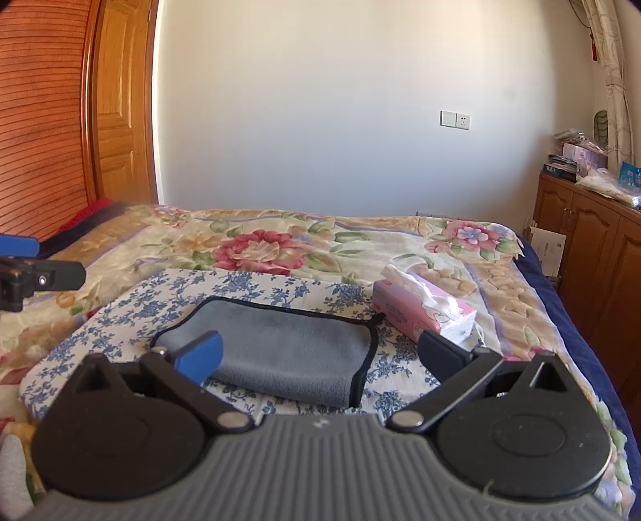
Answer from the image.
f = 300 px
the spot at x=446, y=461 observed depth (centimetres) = 4.2
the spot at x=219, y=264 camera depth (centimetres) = 68.5
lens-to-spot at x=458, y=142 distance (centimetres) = 137.6
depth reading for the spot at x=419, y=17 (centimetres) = 111.0
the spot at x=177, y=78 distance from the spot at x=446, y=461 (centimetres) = 210.6
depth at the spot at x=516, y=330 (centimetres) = 44.6
